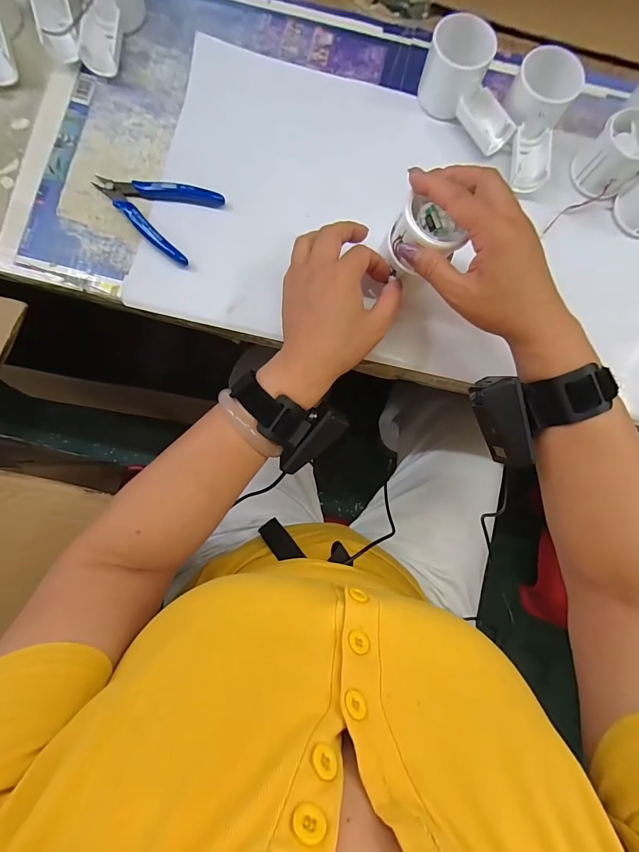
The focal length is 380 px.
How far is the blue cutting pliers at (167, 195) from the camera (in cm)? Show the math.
Edges: (93, 183), (225, 205)
True size parallel to the image plane ~ 12.9 cm
Apparent size = sqrt((225 - 93)**2 + (205 - 183)**2) = 134 px
Distance from the camera = focal length * true size / apparent size = 380 * 12.9 / 134 = 36.6 cm
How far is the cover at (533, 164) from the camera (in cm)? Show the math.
Edges: (523, 124), (516, 193)
True size parallel to the image plane ~ 6.9 cm
Apparent size = sqrt((523 - 516)**2 + (193 - 124)**2) = 69 px
Distance from the camera = focal length * true size / apparent size = 380 * 6.9 / 69 = 38.0 cm
